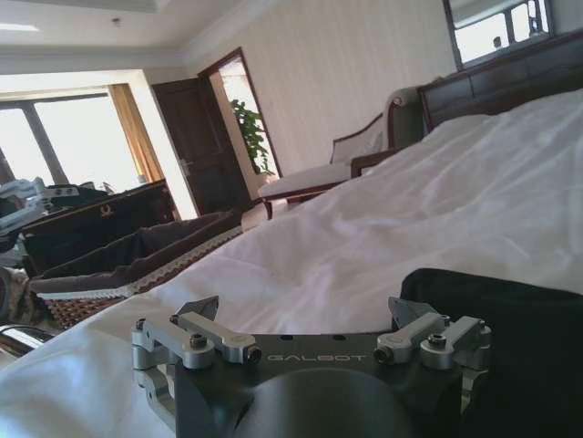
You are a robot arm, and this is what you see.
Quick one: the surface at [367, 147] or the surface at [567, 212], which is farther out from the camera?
surface at [367, 147]
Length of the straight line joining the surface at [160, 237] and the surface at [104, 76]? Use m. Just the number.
4.2
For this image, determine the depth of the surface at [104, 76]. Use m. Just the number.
4.3
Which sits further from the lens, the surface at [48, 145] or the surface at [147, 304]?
surface at [48, 145]
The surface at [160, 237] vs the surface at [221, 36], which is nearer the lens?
surface at [160, 237]
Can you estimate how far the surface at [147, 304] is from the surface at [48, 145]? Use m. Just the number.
4.7
